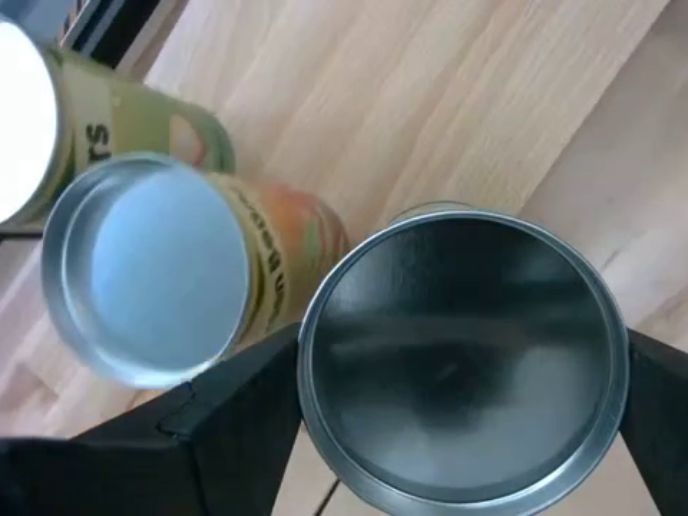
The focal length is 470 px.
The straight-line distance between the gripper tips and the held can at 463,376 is 1.5 cm.
